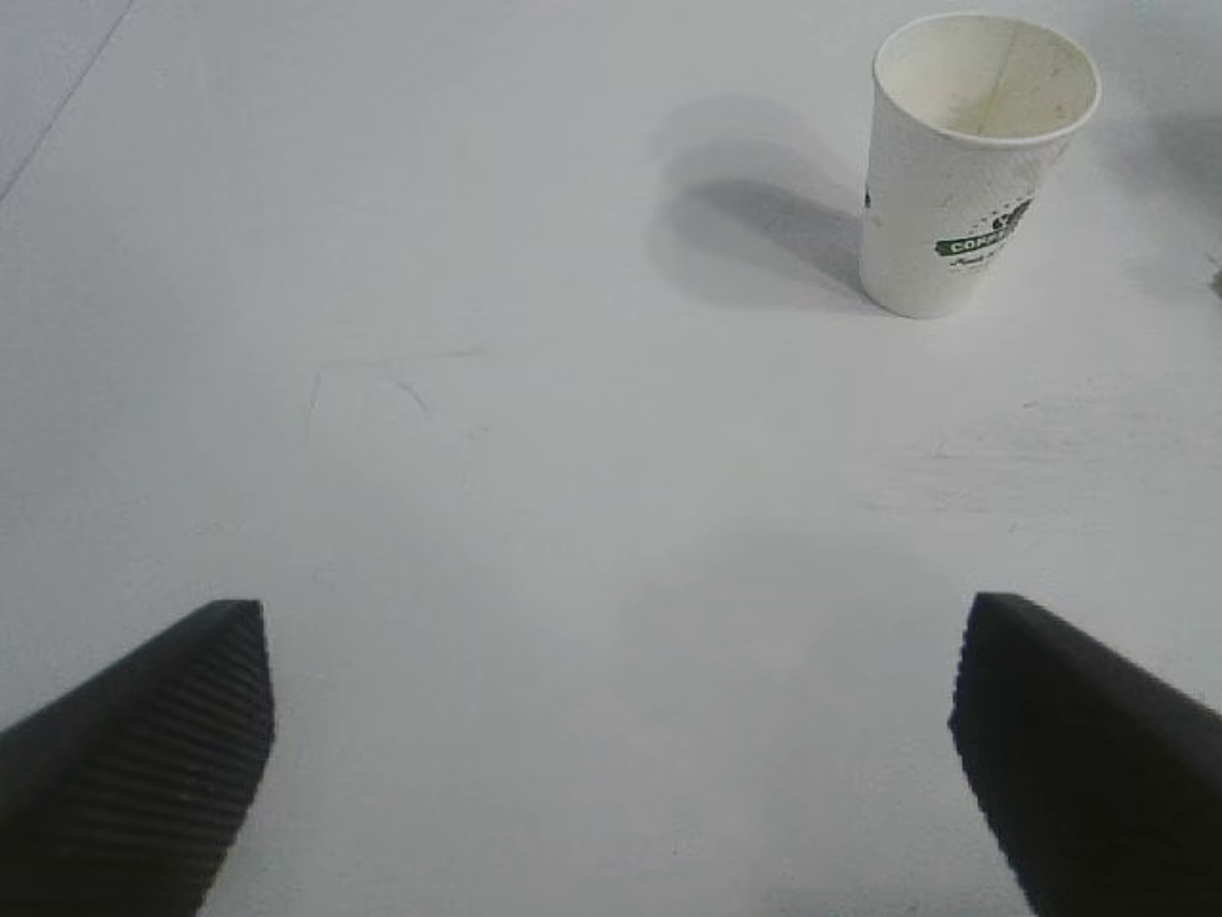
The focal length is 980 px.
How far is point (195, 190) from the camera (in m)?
0.491
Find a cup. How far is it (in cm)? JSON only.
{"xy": [972, 161], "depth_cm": 35.4}
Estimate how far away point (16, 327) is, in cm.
44.3
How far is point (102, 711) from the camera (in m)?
0.090
